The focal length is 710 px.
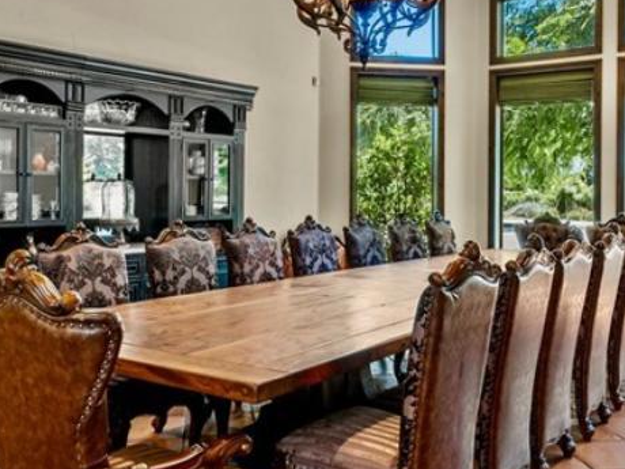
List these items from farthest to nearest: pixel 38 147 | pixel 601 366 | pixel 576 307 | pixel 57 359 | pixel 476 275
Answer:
pixel 38 147 > pixel 601 366 > pixel 576 307 > pixel 476 275 > pixel 57 359

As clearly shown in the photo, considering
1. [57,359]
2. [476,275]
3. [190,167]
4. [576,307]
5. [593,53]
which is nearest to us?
[57,359]

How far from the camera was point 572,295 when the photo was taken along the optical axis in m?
3.12

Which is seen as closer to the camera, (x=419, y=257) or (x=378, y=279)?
(x=378, y=279)

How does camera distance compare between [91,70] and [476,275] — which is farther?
[91,70]

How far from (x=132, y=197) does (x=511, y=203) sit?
4.05m

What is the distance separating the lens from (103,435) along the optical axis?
5.68 ft

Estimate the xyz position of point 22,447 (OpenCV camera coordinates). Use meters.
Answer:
(-0.72, 0.53, 1.82)

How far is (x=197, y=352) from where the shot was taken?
2306 mm

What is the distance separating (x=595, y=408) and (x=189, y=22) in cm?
423

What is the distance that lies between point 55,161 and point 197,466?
134 inches

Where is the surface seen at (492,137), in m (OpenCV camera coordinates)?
(1.95, -1.05, 7.53)

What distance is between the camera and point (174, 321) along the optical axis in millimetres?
2849

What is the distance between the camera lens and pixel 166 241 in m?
3.91

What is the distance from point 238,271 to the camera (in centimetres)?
427

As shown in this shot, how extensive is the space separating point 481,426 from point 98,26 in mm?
4058

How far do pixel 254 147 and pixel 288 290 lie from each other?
2.98m

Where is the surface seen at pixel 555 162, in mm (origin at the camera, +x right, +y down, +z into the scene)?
(2525, -759, 7249)

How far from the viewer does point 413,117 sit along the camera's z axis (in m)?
7.61

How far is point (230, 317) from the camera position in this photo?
2927 millimetres

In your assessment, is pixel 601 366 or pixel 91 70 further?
pixel 91 70

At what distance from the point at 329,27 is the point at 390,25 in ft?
1.15

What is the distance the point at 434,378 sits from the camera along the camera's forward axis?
6.99 ft
